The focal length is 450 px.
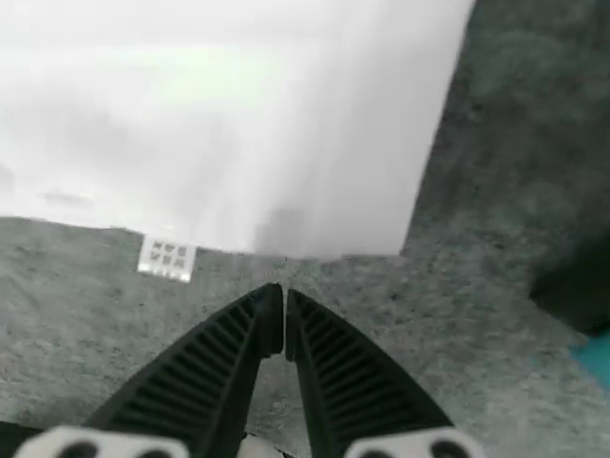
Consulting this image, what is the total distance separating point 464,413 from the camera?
19.1 centimetres

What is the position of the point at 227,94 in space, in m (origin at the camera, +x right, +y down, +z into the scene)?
(-0.019, -0.033, 0.110)

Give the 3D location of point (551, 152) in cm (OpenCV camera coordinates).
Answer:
(5.9, -1.9, 10.8)

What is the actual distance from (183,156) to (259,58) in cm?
3.7

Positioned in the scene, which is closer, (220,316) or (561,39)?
(561,39)

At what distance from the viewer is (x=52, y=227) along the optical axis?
0.151 m

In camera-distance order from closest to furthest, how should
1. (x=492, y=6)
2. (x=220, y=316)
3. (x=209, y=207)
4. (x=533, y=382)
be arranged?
(x=492, y=6)
(x=220, y=316)
(x=209, y=207)
(x=533, y=382)

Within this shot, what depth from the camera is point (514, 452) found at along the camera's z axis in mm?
207

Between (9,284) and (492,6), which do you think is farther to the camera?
(9,284)

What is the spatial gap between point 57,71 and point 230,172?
0.158ft

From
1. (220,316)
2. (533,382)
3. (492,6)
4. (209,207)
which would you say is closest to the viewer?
(492,6)

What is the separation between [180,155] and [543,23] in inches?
3.59

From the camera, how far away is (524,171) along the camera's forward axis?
11.3cm

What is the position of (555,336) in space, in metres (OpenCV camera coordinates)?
(0.085, 0.036, 0.152)

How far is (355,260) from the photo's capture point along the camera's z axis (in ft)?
0.465

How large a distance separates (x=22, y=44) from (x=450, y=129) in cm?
10.5

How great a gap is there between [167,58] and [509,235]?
101 mm

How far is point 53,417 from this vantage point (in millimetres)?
249

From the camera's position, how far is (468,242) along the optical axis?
13.1 cm

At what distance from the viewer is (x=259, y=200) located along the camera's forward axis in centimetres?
13.1

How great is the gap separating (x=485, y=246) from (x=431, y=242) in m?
0.015

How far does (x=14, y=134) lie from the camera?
12.7 cm
